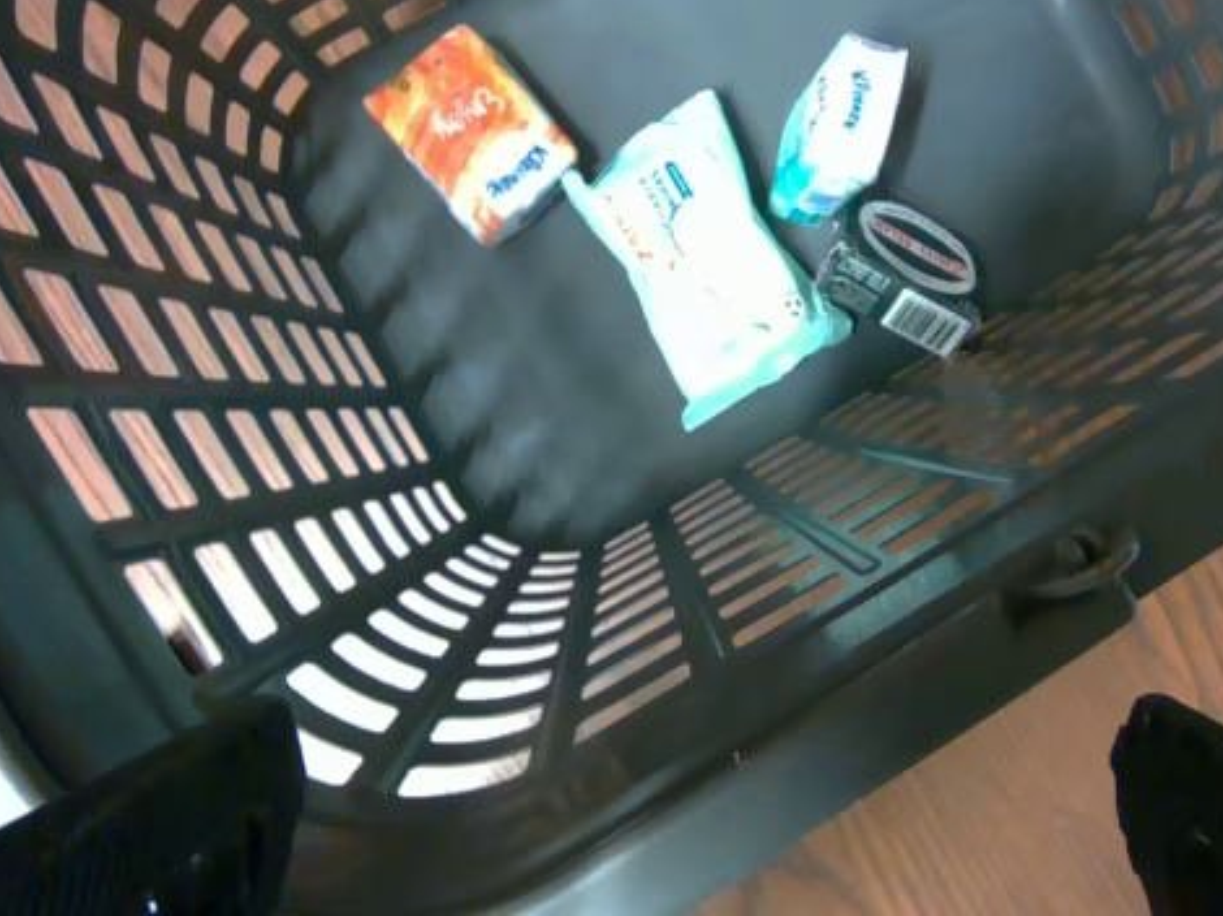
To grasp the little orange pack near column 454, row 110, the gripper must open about 0.075 m.
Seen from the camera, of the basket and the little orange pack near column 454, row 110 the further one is the little orange pack.
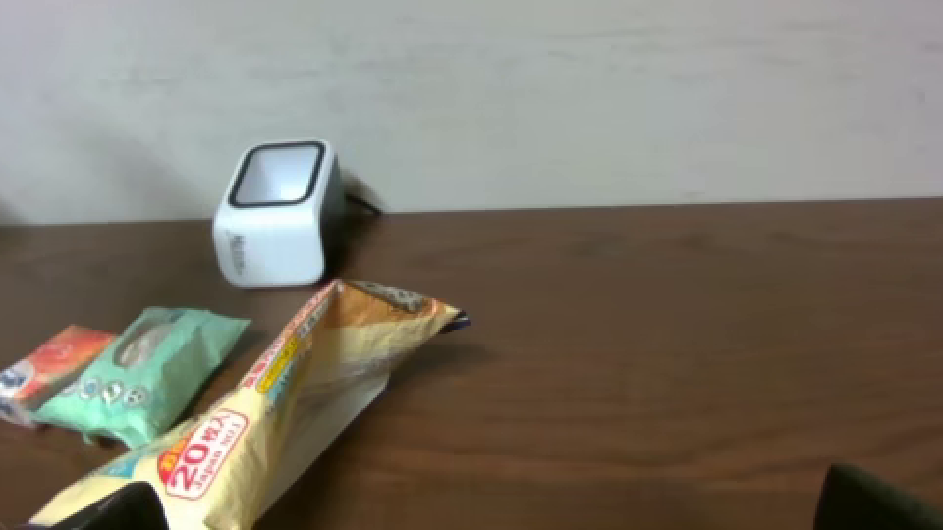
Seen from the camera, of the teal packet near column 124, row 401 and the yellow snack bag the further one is the teal packet.
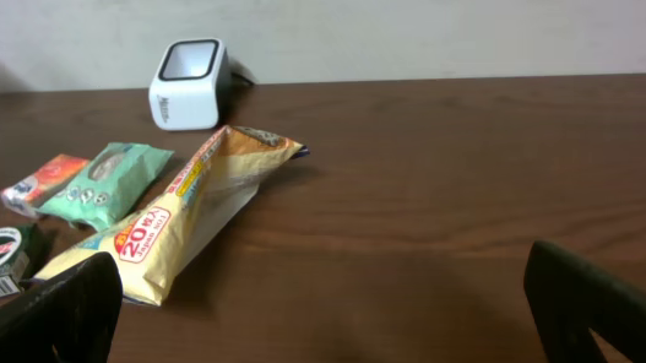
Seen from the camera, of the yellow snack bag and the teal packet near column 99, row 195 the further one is the teal packet.
